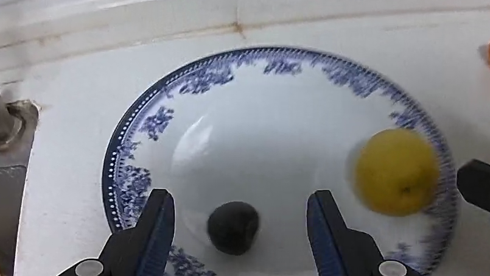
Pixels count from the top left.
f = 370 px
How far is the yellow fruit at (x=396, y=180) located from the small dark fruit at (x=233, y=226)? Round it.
About 9 cm
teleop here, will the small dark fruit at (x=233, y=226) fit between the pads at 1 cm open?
No
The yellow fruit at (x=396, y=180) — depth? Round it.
About 18 cm
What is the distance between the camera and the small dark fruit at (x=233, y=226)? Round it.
About 18 cm
